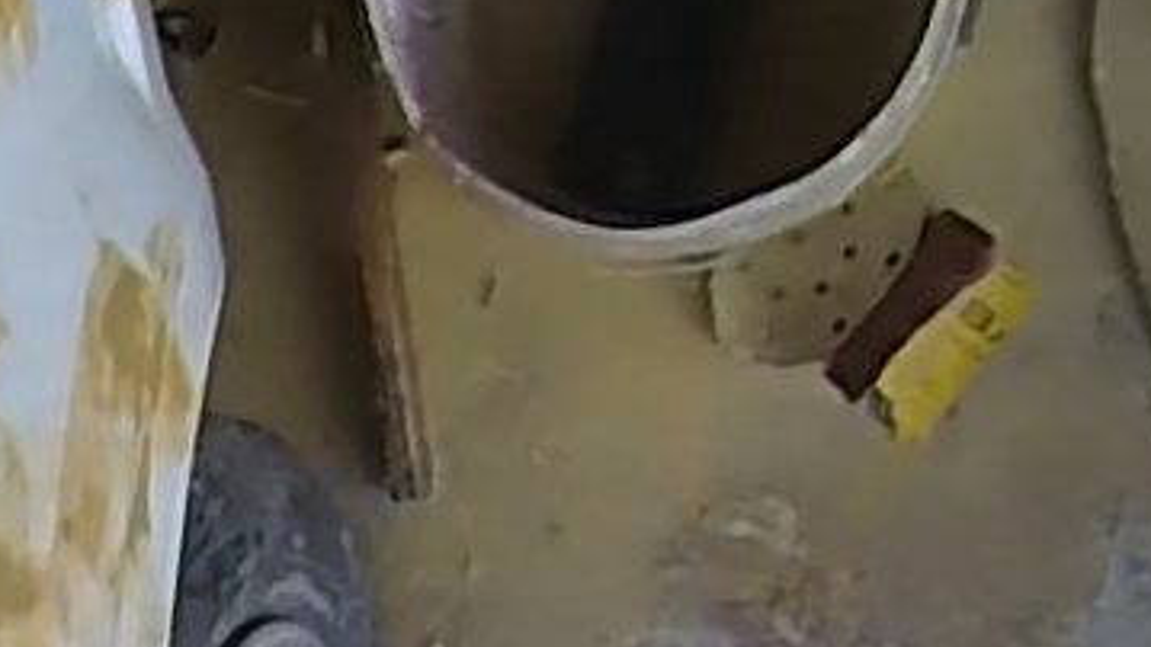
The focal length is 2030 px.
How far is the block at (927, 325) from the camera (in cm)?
105.5
